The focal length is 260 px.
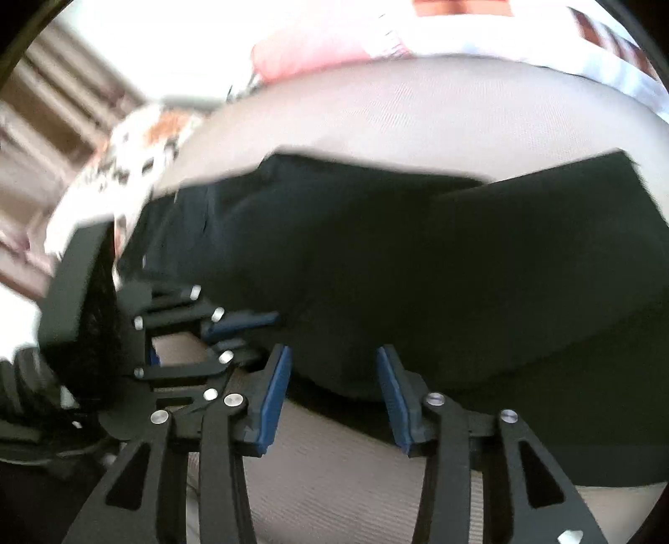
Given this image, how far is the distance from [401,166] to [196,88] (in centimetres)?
87.6

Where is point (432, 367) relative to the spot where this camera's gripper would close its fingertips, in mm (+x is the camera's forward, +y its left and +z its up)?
(7, -56, -11)

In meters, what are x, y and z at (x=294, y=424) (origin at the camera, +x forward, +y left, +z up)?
(0.160, 0.027, -0.097)

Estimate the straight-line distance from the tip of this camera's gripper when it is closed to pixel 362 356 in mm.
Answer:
34

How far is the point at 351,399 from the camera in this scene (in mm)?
151

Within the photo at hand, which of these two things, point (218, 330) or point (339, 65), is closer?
point (218, 330)

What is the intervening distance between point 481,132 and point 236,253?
0.270 meters

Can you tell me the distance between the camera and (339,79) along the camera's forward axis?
13.41 inches

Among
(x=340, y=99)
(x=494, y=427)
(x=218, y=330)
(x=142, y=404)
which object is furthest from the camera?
(x=340, y=99)

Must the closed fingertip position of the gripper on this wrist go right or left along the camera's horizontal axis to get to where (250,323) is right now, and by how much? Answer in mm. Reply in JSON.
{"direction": "left", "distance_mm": 59}

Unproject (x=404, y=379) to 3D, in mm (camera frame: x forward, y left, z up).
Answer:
(91, -27, -36)

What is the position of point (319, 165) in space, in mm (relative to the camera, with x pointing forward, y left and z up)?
(232, 14, 116)

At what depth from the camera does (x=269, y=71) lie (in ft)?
1.402

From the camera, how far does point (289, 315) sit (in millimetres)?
193

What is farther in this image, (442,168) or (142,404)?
(442,168)

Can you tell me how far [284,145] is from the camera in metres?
0.304

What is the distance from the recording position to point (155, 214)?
0.329 m

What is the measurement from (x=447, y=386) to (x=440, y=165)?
0.177 meters

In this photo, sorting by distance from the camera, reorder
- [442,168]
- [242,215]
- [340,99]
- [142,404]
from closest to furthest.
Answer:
[142,404], [442,168], [242,215], [340,99]

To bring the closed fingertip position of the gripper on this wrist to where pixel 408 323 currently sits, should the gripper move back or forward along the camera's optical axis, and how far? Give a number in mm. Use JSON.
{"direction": "forward", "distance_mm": 23}

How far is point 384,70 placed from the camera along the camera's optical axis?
30.4 centimetres

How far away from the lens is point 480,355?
124 mm

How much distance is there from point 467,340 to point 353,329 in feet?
0.239

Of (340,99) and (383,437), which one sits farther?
(340,99)

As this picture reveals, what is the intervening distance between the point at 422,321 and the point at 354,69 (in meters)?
0.450

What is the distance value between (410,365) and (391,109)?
28.0 centimetres

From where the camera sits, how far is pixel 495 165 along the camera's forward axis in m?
0.172
